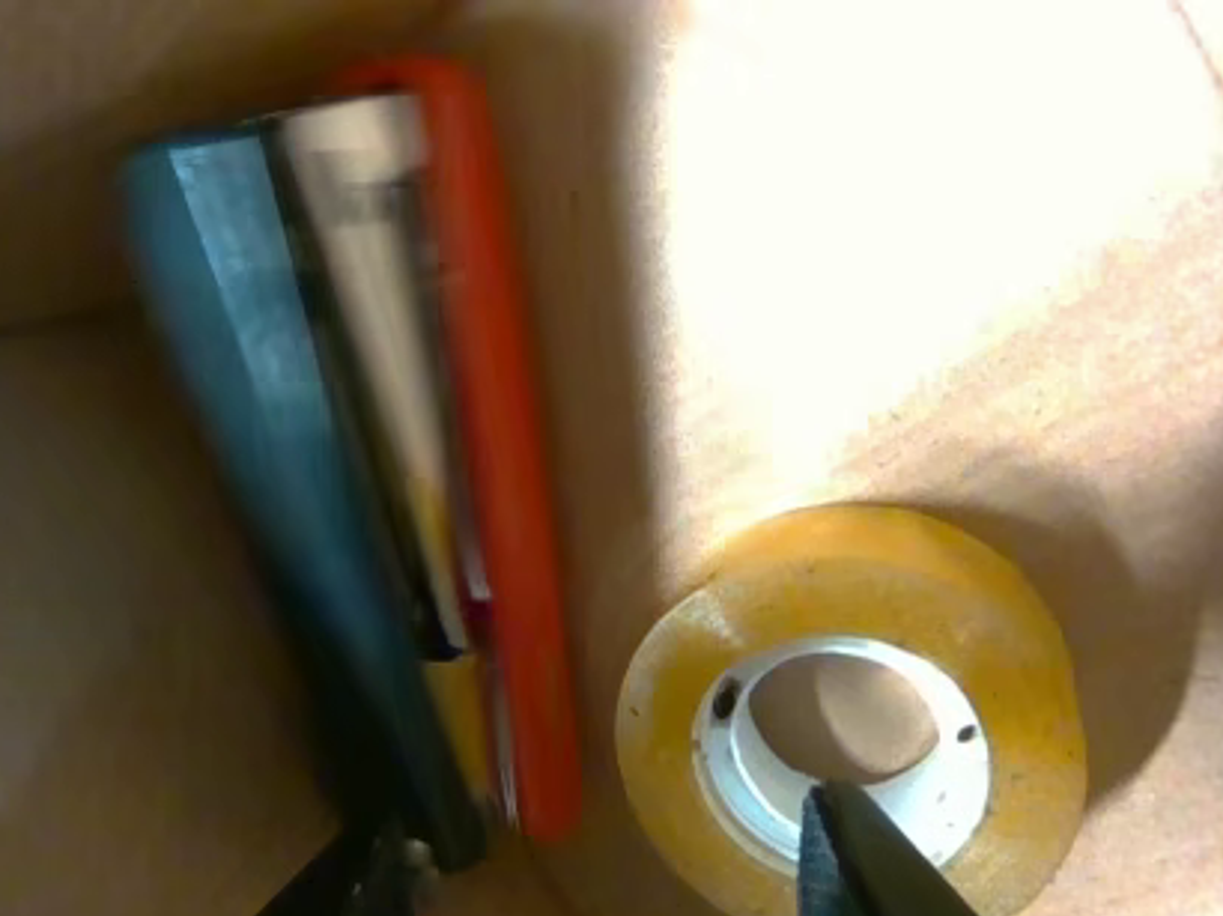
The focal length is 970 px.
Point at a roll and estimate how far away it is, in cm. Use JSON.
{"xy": [863, 625], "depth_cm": 11.2}
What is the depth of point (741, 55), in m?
0.111
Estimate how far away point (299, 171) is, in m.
0.102
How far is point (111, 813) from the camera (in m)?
0.110
